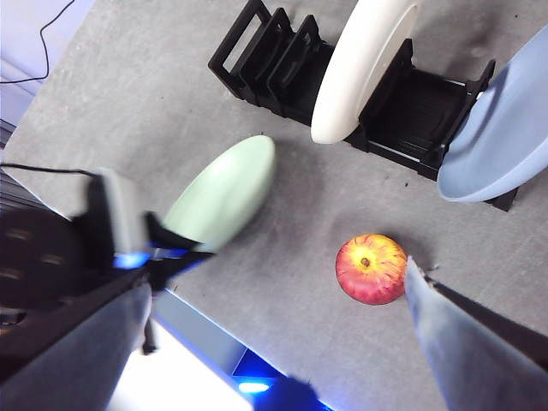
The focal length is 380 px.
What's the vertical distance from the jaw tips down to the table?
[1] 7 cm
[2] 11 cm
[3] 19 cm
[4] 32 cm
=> 4
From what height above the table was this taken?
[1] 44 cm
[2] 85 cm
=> 1
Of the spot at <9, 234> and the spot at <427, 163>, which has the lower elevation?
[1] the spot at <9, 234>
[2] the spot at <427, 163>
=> 2
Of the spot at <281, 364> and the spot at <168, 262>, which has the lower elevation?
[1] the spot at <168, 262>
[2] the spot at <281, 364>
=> 2
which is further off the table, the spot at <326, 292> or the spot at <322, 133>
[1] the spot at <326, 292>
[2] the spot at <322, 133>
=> 2
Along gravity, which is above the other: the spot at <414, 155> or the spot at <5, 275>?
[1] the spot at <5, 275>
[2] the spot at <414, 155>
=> 1
